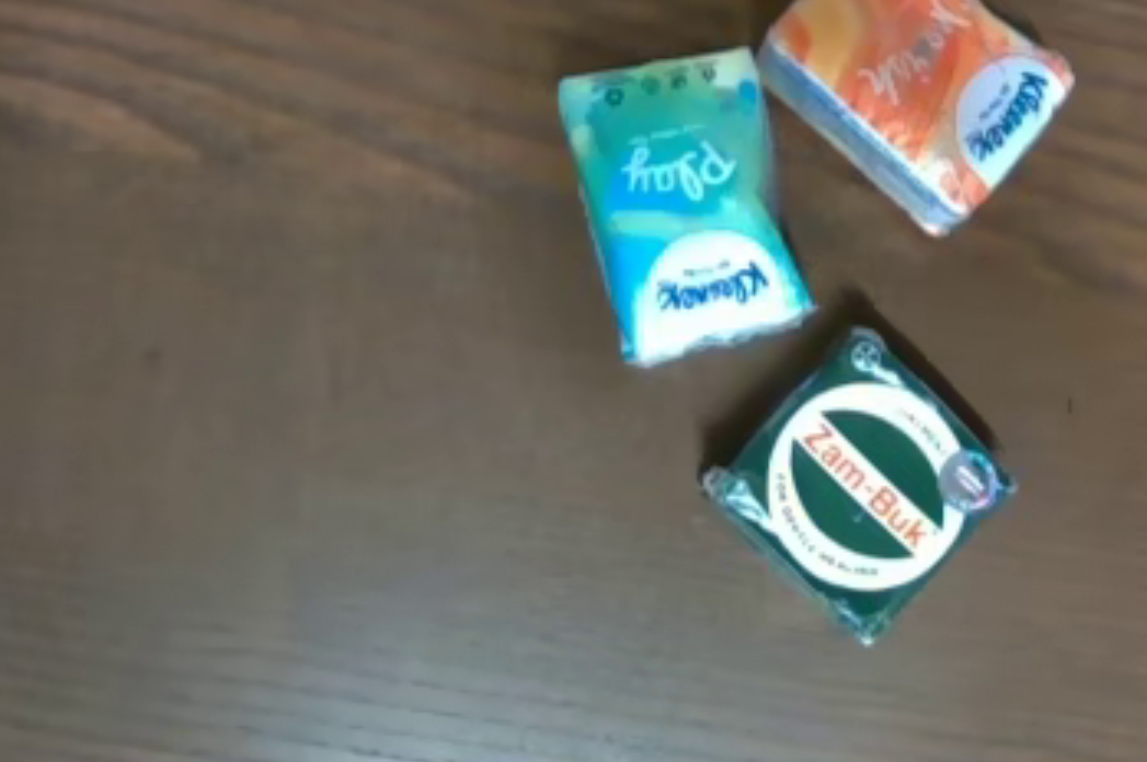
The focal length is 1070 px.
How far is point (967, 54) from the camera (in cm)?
28.7
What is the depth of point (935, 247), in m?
0.32
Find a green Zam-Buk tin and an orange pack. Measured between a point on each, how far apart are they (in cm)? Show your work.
Green Zam-Buk tin: pixel (859, 491), depth ≈ 29.0 cm
Orange pack: pixel (931, 90), depth ≈ 28.5 cm
Gap across the image ≈ 10.9 cm
Depth gap = 29.0 − 28.5 = 0.5 cm
Straight-line distance = √(gap across the image² + depth gap²) = √(10.9² + 0.5²) = 10.9 cm
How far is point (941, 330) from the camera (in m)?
0.32
